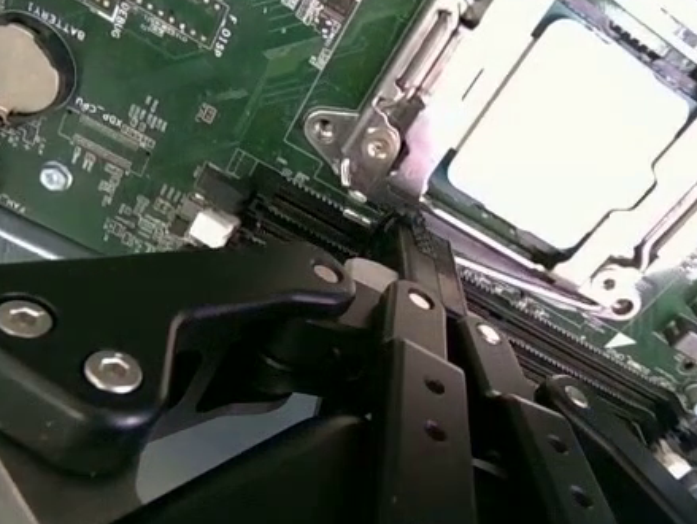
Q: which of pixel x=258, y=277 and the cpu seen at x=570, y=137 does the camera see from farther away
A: cpu seen at x=570, y=137
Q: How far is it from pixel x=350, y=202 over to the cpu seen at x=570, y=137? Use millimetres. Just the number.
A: 55
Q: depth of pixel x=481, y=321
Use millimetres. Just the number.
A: 132
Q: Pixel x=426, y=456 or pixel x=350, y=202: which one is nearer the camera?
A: pixel x=426, y=456
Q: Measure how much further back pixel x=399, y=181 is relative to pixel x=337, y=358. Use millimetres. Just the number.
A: 37
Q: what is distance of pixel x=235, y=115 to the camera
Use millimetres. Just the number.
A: 152
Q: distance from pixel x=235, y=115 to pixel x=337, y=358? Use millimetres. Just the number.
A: 70
